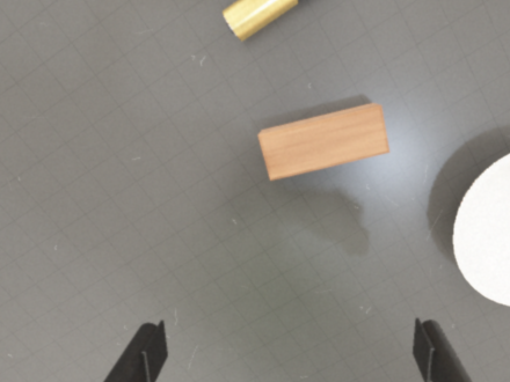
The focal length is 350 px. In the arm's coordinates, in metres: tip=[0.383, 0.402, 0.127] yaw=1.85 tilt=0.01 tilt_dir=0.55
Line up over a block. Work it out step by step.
Block: pixel (325, 141)
Going straight down, the gripper lands at: (293, 260)
Gap right in the image: about 0.016 m
Gap up in the image: about 0.068 m
Image right, in the arm's axes = (cos(yaw), sin(yaw)) = (cos(1.85), sin(1.85)) = (-0.276, 0.961)
Image up, in the arm's axes = (-sin(yaw), cos(yaw)) = (-0.961, -0.276)
Move = gap right * image right + gap up * image up = 0.016 * (-0.276, 0.961) + 0.068 * (-0.961, -0.276) = (-0.070, -0.003) m
Target = tip + move = (0.383, 0.402) + (-0.070, -0.003) = (0.313, 0.399) m
Distance to move = sqrt((-0.070)^2 + (-0.003)^2) = 0.070 m
Lined up already (within 0.02 m)? 0.070 >= 0.02, so no
